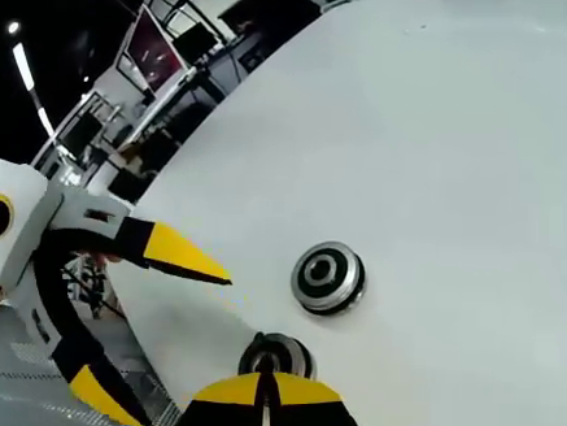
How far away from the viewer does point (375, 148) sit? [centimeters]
It's 22.1 centimeters away.
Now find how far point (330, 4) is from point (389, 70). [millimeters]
Around 1862 millimeters.
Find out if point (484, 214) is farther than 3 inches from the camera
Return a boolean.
True
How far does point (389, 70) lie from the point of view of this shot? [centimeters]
I'd estimate 29.7 centimeters.
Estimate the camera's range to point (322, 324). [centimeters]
That's 15.0 centimeters.
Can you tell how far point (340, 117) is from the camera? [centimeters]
The camera is 28.4 centimeters from point (340, 117).
